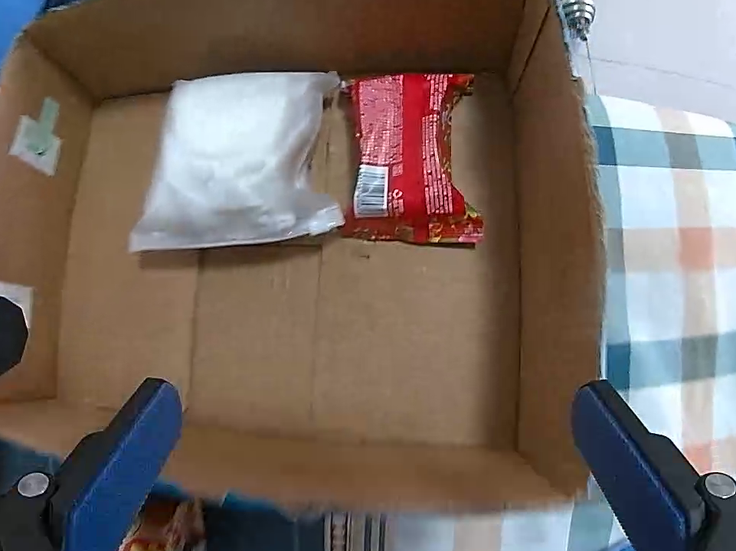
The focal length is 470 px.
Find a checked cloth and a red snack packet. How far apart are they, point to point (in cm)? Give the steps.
Checked cloth: pixel (699, 264), depth: about 26.2 cm
Red snack packet: pixel (413, 156), depth: about 24.9 cm
Offset in the image plane: about 21.1 cm
Depth offset = 26.2 - 24.9 = 1.3 cm
Total distance = sqrt(offset in the image plane^2 + depth offset^2) = sqrt(21.1^2 + 1.3^2) = 21.1 cm
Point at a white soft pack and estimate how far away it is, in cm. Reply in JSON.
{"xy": [241, 160], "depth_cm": 24.0}
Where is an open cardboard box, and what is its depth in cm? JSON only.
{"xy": [562, 218], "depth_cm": 20.0}
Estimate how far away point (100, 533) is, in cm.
6.1
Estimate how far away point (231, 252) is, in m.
0.28
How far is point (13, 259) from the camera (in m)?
0.24
